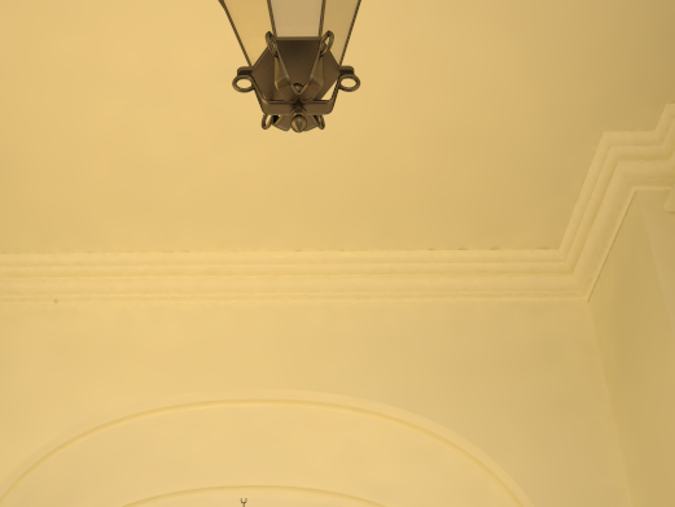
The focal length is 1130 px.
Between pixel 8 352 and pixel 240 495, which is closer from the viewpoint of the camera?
pixel 8 352

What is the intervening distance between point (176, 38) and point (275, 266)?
182 centimetres

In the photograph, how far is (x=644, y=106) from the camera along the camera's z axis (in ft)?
23.2

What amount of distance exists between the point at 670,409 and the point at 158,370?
3.09m

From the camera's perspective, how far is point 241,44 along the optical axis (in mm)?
3772

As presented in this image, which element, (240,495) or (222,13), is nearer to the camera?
(222,13)

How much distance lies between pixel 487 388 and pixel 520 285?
2.68 ft

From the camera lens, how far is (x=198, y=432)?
7.51 metres

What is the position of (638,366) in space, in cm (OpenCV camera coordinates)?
(178, 68, 695)

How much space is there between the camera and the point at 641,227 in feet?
23.1

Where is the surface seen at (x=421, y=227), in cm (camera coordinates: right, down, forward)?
(54, -15, 767)

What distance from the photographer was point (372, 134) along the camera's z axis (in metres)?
7.05

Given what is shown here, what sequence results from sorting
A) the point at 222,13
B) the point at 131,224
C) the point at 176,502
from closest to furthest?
the point at 222,13, the point at 131,224, the point at 176,502

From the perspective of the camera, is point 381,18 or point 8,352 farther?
point 8,352

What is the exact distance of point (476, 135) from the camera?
7127mm

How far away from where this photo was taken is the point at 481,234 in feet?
25.5

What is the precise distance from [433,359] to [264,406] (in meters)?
1.13

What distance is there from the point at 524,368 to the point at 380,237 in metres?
1.27

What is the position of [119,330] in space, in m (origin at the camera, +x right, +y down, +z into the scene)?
(-1.42, 0.48, 7.45)

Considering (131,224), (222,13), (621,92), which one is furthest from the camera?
(131,224)

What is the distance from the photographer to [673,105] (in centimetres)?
707

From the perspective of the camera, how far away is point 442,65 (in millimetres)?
6727

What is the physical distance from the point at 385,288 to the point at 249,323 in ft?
3.07
